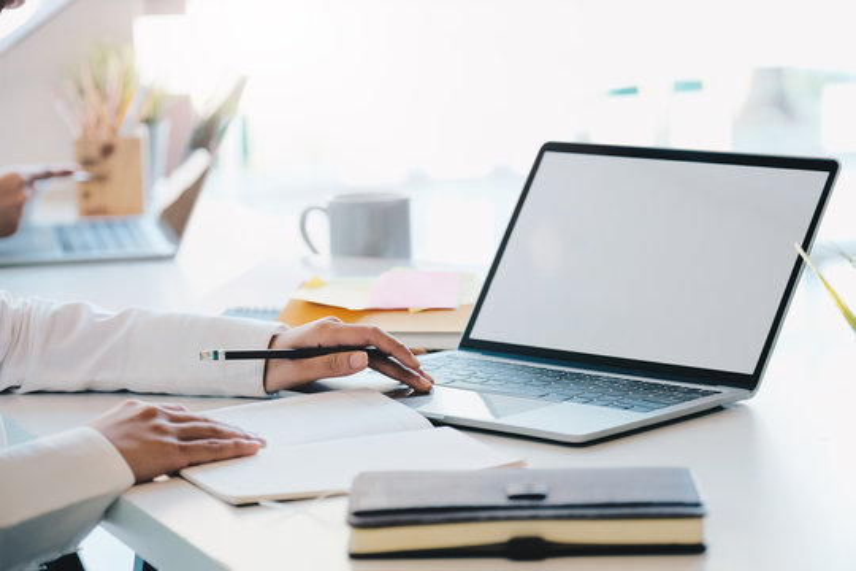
- Estimate the physical length of the dark closed notebook seen at [525, 513] from the picture. Reply in plain English.
- Around 0.21 metres, longest side.
- Find the depth of the laptop keyboard seen at [558, 383]. Reply in plain English.
- Depth: 1.32 metres.
- Edge to edge, how wide is the laptop seen at [630, 292]? Reply in plain English.
- I'd say 0.25 metres.
- Which is nearer in depth, the dark closed notebook seen at [525, 513] or the pencil seen at [284, 352]? Reply in plain English.
- The dark closed notebook is closer.
- I'd like to know the distance between the pencil seen at [284, 352] and the laptop seen at [630, 292]. Reply in plain English.
- Roughly 0.29 metres.
